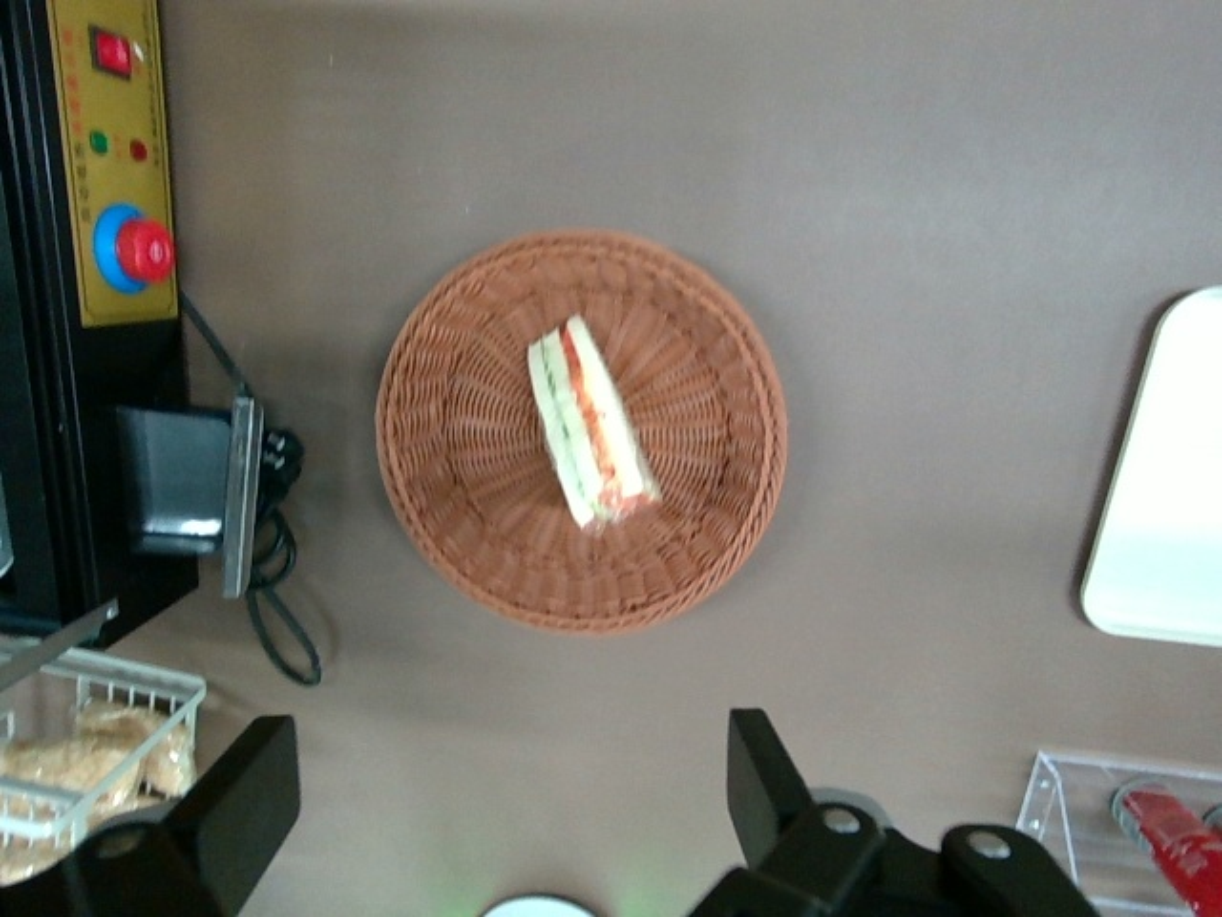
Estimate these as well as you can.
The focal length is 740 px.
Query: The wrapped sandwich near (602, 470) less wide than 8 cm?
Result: yes
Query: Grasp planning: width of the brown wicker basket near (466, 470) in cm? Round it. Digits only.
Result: 29
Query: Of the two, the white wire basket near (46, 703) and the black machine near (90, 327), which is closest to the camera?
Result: black machine
